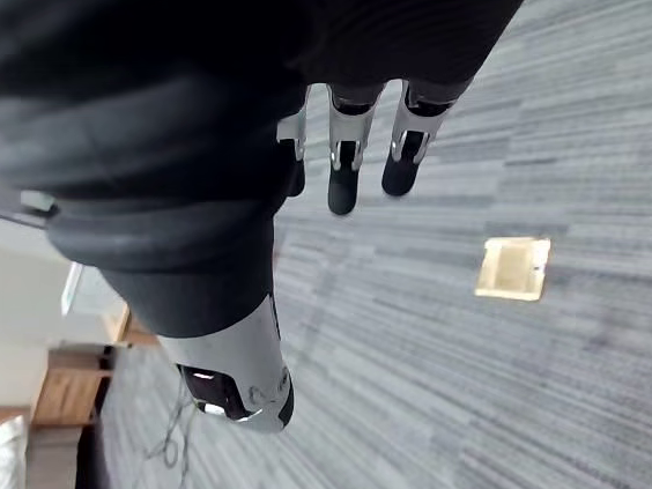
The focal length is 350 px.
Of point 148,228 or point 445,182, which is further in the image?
point 445,182

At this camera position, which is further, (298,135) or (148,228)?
(298,135)

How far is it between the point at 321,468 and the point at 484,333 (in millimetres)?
552

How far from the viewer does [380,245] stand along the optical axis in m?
0.94

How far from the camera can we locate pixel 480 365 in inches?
25.56

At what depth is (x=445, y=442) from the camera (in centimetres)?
65.1

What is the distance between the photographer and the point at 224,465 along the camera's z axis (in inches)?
47.63

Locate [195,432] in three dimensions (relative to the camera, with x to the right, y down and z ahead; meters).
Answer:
(-0.579, 0.838, 1.463)

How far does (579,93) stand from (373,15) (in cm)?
80.2

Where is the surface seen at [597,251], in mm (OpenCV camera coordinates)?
(429, 12, 575)

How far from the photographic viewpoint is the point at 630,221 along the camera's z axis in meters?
0.56

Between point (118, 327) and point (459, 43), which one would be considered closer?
point (459, 43)

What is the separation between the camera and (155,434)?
5.991ft

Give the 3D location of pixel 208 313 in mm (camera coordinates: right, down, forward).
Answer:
(-21, 13, 62)

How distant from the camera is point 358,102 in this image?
130 mm

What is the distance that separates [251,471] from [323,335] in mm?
536

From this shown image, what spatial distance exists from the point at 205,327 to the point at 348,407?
88.8 centimetres

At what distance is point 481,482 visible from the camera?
22.93 inches

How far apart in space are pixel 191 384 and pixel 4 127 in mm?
56

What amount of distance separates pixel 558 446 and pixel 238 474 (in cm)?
101.2

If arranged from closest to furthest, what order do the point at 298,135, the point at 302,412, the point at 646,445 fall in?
the point at 298,135
the point at 646,445
the point at 302,412

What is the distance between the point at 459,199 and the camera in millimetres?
795

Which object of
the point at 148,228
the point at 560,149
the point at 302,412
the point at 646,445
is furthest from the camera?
the point at 302,412
